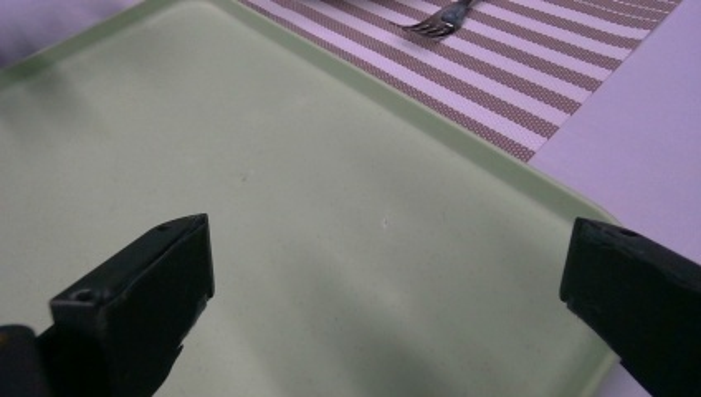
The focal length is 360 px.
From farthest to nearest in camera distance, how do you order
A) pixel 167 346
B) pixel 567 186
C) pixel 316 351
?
pixel 567 186
pixel 316 351
pixel 167 346

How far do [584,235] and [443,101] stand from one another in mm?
141

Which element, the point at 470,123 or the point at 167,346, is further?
the point at 470,123

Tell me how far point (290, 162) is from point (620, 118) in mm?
175

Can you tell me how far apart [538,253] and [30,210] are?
25.9 centimetres

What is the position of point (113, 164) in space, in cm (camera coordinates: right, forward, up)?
(-13.9, 20.9, 2.0)

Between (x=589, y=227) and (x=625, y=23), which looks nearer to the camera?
(x=589, y=227)

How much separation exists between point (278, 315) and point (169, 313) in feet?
0.269

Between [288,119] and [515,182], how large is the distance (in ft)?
0.416

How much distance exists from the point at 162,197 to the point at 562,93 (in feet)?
0.744

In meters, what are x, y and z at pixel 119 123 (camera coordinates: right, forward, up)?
(-0.148, 0.229, 0.048)

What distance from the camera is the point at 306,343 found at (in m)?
0.140

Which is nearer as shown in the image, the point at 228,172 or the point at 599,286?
the point at 599,286

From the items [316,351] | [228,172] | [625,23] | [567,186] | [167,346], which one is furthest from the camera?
[625,23]

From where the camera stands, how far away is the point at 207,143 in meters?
0.209

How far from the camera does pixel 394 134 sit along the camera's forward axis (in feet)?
0.634

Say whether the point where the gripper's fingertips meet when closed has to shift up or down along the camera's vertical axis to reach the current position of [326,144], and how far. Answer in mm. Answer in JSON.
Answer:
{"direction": "up", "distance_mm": 36}

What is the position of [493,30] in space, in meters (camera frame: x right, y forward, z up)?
(0.096, 0.238, 0.112)

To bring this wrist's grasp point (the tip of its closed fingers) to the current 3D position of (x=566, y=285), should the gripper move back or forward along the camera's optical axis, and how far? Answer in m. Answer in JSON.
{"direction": "back", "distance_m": 0.025}

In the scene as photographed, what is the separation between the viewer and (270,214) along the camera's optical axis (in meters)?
0.176

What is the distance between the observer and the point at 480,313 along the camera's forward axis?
138 mm

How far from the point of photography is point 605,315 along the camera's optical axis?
76 mm

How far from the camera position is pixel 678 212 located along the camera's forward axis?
0.154 meters

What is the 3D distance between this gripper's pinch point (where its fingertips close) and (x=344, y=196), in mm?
65

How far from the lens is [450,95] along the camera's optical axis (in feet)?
0.687

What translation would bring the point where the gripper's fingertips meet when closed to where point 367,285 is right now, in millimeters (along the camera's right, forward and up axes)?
(-1, 37, -30)

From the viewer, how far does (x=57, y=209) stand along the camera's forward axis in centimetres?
19.6
